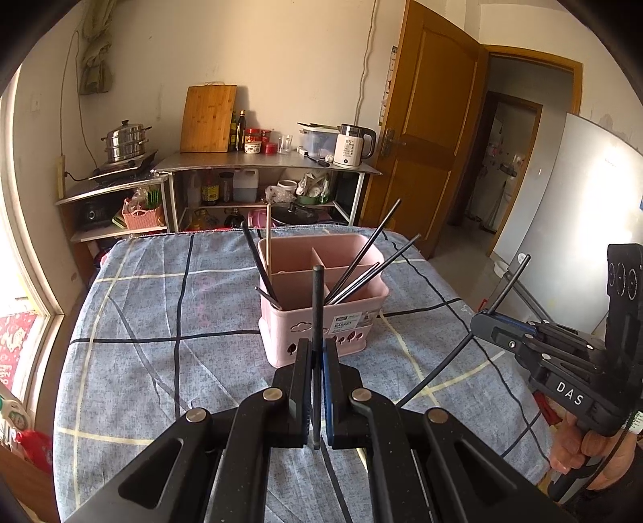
Prompt: From the camera, how far is point column 336, row 264?
Response: 34.8 centimetres

Prompt: From the camera, how far is point column 271, row 154?
Response: 129.0 centimetres

Prompt: Okay, point column 322, row 180 versus point column 419, row 348: which one's closer to the camera?
Response: point column 419, row 348

Prompt: How far from the camera would you say point column 361, row 208 is?
Response: 155.4 centimetres

Prompt: How much distance separates the camera from point column 137, row 245?
Response: 45.8 centimetres

